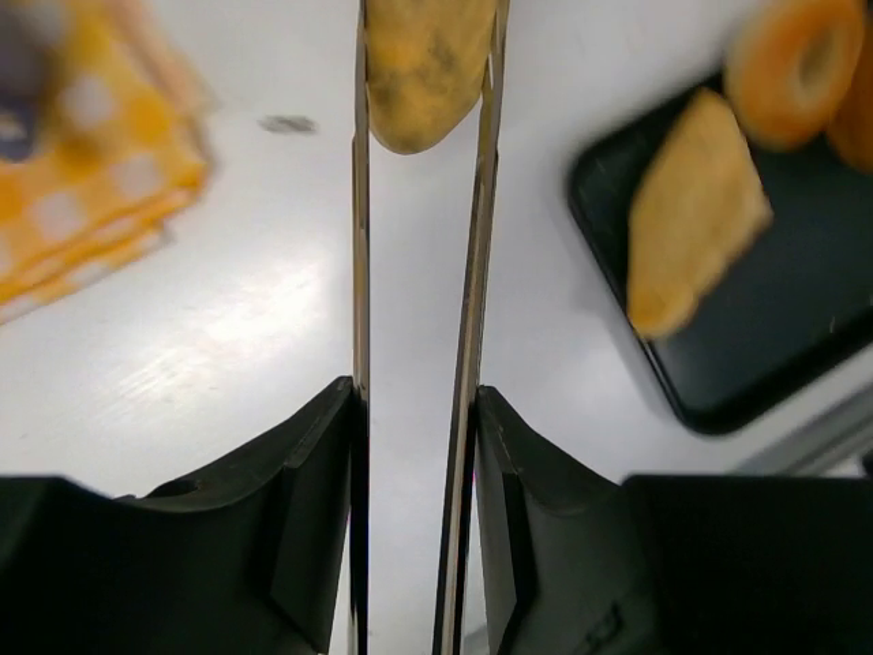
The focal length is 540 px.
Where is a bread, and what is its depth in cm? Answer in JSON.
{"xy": [701, 208], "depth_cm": 34.4}
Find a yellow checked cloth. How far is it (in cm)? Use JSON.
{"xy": [116, 163], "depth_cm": 32.1}
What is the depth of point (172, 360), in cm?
35.3
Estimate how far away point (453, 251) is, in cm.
37.0
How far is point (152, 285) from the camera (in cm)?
34.5
